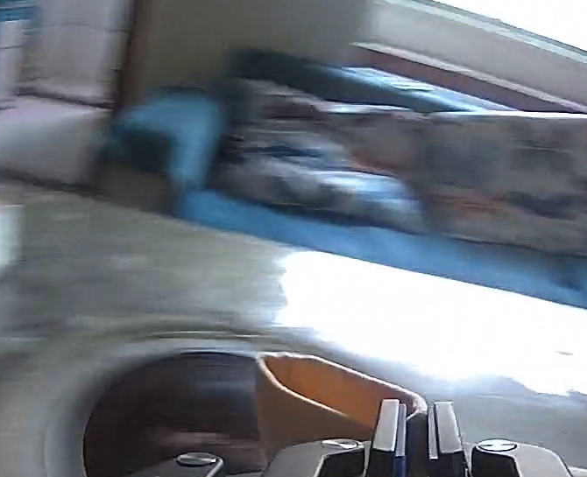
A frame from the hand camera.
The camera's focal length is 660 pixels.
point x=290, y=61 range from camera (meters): 2.094
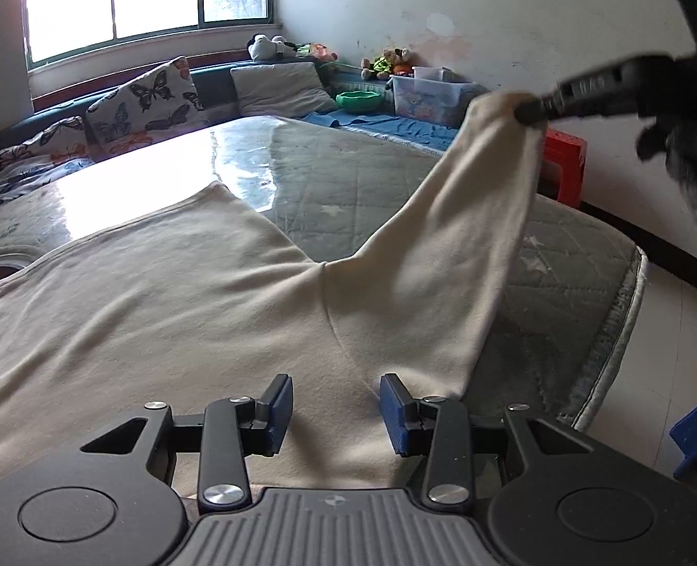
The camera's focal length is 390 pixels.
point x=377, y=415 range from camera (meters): 0.163
